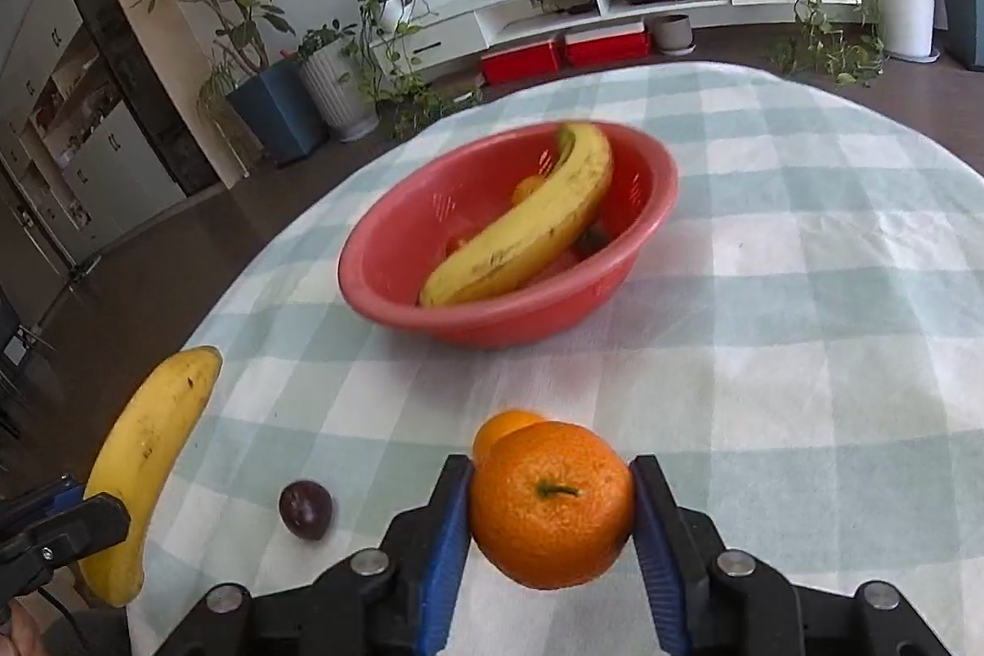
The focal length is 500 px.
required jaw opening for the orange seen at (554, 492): 3.7 cm
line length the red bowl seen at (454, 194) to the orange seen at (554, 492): 28.0 cm
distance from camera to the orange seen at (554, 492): 10.1 cm
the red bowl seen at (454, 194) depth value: 33.6 cm
